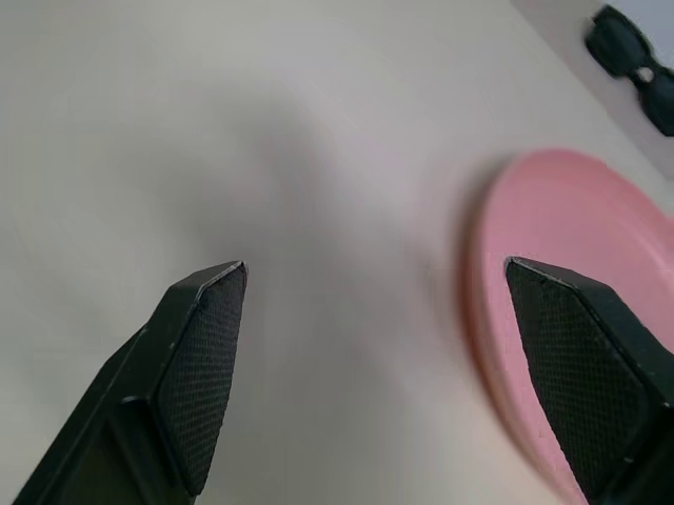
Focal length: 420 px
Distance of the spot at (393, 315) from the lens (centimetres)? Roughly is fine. 16 cm
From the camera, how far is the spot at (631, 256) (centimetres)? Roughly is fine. 25 cm
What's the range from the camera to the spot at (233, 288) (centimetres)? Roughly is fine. 9 cm
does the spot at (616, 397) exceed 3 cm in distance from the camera yes
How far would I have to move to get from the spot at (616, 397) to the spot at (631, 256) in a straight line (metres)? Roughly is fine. 0.24 m
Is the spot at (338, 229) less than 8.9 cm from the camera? no
